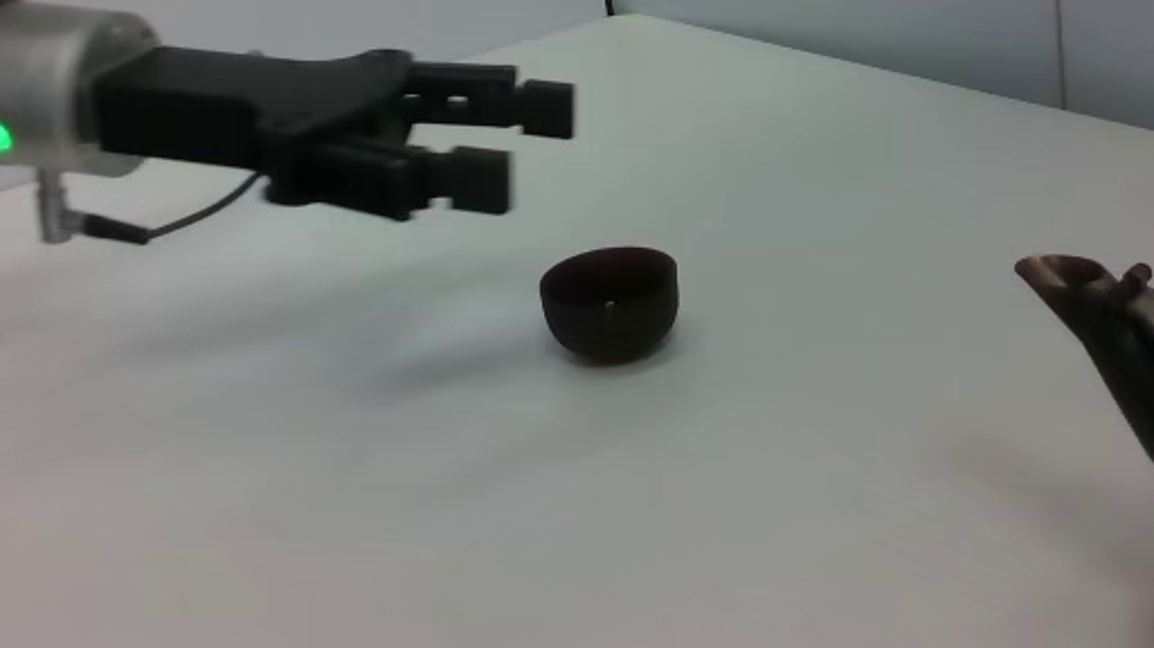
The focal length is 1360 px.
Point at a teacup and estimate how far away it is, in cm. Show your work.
Position in the image: (612, 300)
Edges: (543, 307), (678, 307)
Span in pixels = 678 - 543 = 135 px
Real span ≈ 4.9 cm
Distance from the camera = focal length * real span / span in pixels = 1360 * 4.9 / 135 = 49.4 cm
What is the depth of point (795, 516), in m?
0.39
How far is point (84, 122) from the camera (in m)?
0.46
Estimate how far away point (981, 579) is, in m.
0.35
